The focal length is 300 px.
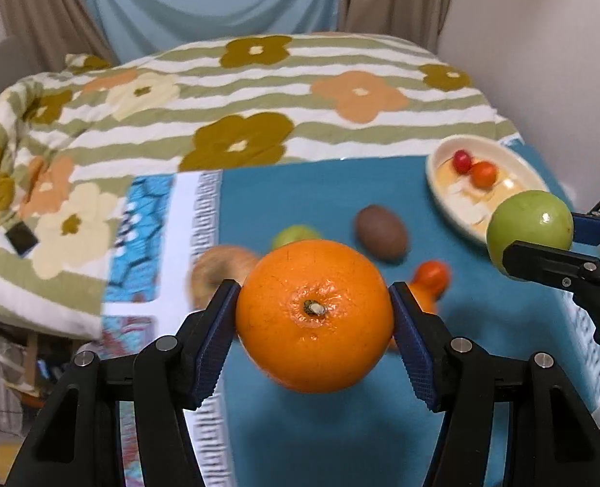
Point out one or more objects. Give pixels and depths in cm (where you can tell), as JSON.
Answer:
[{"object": "blue cloth", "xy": [317, 445], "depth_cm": 21.0}, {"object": "dark phone", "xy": [21, 237]}, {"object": "small orange fruit", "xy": [431, 276], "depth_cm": 25.9}, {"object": "flowered striped quilt", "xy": [244, 106], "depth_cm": 75.0}]

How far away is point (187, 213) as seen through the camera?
0.334 metres

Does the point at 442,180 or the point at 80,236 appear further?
the point at 80,236

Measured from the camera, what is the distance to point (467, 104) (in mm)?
755

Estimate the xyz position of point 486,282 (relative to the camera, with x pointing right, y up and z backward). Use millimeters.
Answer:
(205, -49, -284)

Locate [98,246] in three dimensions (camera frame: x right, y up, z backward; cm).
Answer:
(-41.5, -1.8, -51.6)

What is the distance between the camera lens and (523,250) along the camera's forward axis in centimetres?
11.3

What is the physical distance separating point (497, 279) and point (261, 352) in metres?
0.303

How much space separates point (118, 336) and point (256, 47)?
1085 millimetres

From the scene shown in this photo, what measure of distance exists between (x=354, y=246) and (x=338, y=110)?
1.854 feet

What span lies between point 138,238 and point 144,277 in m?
0.054

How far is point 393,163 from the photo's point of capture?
0.388 m

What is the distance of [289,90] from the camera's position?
79.3cm

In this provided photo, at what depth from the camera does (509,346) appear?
244mm

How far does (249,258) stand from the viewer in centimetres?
23.9

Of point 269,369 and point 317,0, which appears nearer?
point 269,369

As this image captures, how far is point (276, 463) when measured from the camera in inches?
7.88

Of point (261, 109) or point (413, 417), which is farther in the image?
point (261, 109)
